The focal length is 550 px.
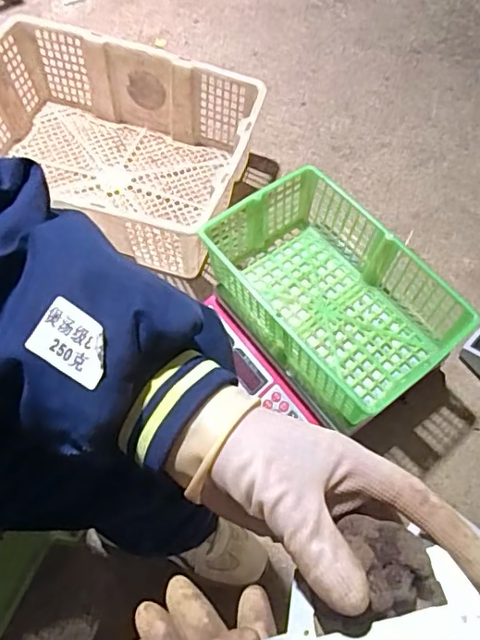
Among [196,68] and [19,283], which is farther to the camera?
[196,68]

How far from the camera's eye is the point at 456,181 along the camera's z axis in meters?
1.099

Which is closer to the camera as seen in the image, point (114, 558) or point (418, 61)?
point (114, 558)

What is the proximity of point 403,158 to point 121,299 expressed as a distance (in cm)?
97.8

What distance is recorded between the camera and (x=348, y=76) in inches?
48.40

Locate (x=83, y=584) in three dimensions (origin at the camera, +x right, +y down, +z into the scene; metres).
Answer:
(-0.198, 0.343, 0.722)

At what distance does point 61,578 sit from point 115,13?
1.158m

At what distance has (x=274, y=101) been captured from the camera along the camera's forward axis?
118.3 cm

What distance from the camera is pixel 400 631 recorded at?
0.795 ft

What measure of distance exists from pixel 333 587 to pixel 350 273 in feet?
2.113

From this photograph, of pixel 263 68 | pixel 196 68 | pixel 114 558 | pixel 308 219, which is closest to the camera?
pixel 114 558

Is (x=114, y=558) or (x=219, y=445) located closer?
(x=219, y=445)

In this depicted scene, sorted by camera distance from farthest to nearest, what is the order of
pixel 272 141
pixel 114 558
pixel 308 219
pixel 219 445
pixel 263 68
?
1. pixel 263 68
2. pixel 272 141
3. pixel 308 219
4. pixel 114 558
5. pixel 219 445

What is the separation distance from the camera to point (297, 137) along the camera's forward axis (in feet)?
3.697

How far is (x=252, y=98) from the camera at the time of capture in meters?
0.950

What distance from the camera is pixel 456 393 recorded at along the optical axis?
0.860m

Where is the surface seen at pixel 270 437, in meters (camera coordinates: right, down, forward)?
(0.016, 0.059, 0.272)

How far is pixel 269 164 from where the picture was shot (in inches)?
42.70

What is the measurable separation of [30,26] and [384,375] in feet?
2.718

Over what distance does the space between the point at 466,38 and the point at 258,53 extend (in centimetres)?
53.3

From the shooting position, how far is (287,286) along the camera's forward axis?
82.4 cm

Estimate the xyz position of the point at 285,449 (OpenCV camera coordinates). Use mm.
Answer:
(24, 64, 268)

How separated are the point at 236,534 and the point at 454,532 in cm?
48.8
